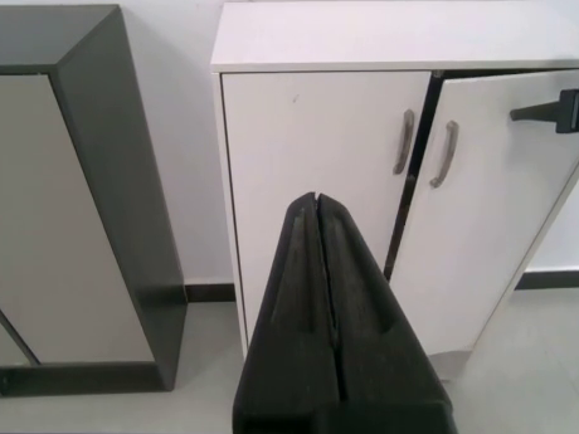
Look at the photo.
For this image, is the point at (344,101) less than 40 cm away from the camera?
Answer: no
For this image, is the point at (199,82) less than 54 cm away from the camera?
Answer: no
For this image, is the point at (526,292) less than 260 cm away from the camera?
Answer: yes
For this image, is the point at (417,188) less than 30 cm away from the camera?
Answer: no
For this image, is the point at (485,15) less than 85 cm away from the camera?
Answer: yes
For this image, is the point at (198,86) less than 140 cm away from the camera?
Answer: yes
